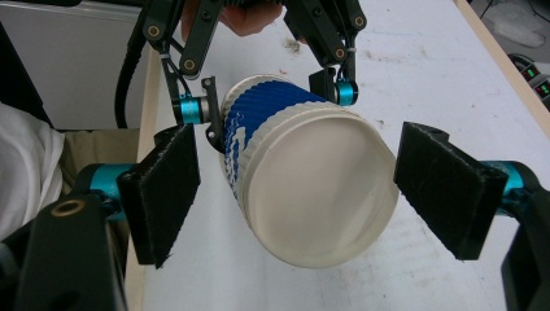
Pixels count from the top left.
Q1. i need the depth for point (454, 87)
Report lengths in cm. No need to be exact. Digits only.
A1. 40

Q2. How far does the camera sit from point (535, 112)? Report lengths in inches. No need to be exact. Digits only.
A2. 16

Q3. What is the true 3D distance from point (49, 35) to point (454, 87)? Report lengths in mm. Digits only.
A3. 1395

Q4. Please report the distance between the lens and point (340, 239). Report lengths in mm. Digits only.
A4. 129

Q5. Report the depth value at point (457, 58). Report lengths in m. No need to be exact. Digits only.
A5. 0.44

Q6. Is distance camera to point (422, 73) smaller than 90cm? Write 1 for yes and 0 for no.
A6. 1

